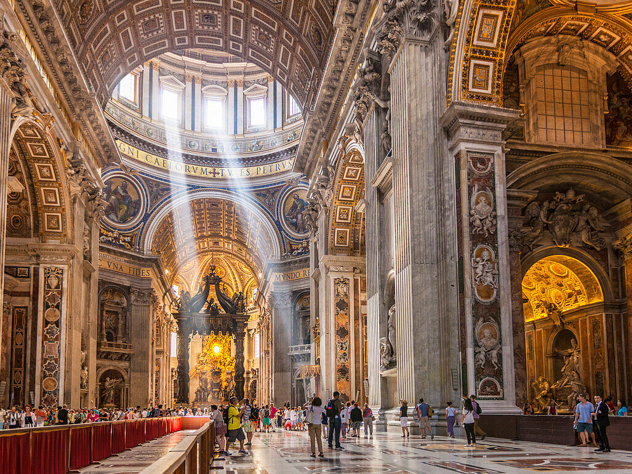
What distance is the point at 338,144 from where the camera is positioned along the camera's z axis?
21002 mm

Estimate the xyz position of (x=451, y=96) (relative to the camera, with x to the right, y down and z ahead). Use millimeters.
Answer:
(2526, -2612, 12532)

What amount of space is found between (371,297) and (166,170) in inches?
990

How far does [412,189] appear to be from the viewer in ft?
40.9

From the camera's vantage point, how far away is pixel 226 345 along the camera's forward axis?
48.0 m

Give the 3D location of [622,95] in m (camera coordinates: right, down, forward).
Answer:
(7.21, -3.34, 15.81)

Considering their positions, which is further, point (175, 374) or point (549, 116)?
point (175, 374)

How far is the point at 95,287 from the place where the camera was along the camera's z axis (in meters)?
24.3

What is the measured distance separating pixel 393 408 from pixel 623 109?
880 cm

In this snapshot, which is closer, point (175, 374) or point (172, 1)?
point (172, 1)

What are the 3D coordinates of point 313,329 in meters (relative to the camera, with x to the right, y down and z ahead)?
(-0.09, 3.48, 25.41)

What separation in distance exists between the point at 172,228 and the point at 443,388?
33.5 m

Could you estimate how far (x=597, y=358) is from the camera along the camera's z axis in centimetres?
1550

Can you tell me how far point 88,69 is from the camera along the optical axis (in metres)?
22.1

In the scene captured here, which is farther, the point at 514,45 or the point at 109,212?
the point at 109,212

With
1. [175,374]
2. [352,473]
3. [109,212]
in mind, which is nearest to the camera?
[352,473]

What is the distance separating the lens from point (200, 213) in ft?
142

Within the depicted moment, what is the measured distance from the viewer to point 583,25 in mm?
14965

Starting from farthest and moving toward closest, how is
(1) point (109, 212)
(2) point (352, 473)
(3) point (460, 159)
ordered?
(1) point (109, 212) → (3) point (460, 159) → (2) point (352, 473)

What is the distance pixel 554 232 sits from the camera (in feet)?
51.0

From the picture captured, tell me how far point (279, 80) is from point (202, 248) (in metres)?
26.1

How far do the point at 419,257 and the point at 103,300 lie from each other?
2708 centimetres

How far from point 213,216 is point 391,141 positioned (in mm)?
30809
